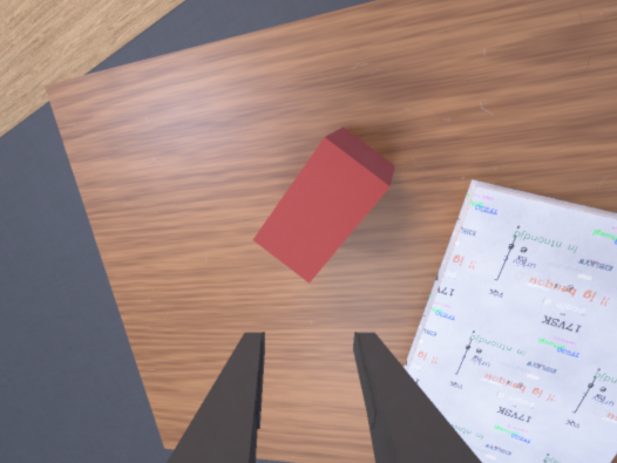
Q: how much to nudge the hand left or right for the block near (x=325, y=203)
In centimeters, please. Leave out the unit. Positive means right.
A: +1.5
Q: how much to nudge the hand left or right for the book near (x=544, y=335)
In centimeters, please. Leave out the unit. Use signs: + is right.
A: +16.5
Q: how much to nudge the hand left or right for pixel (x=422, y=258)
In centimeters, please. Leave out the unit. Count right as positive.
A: +9.3
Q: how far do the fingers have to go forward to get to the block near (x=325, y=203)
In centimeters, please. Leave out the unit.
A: 10.0
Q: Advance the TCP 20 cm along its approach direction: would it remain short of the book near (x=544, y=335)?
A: no
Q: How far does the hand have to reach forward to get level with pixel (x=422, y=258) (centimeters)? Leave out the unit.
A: 13.9
